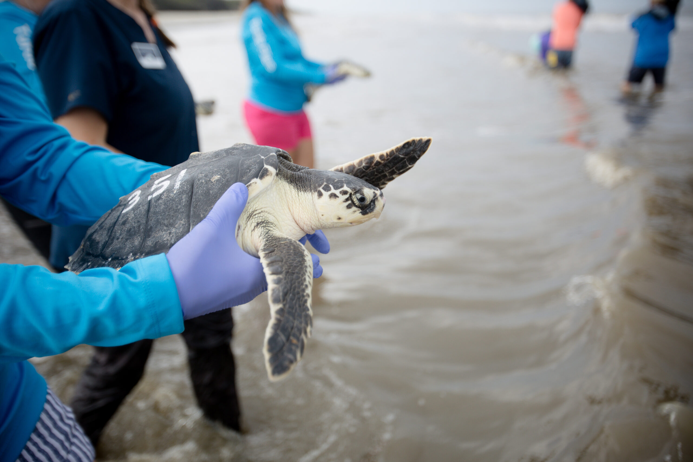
Q: how wide would u say the sea turtle located at (x=257, y=226) is
In millimeters, please.
A: About 253 millimeters
Q: Find the distance between the purple latex glove located at (x=219, y=260) and the camera. In millimeters, please.
A: About 409 millimeters
